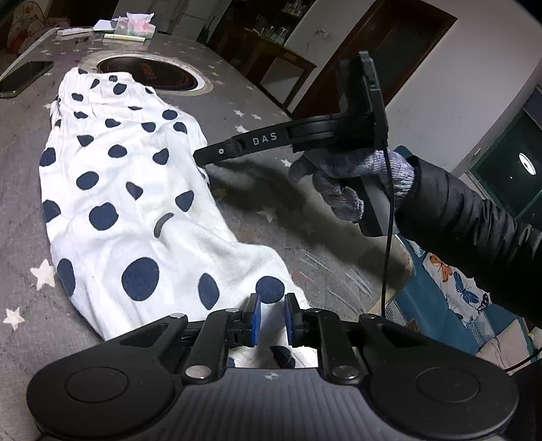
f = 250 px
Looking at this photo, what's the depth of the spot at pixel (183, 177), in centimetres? 21.7
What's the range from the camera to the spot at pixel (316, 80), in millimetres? 2250
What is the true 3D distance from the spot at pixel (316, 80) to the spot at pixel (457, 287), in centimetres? 232.0
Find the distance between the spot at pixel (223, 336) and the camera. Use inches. 3.2
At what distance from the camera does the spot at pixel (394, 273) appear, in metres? 0.359
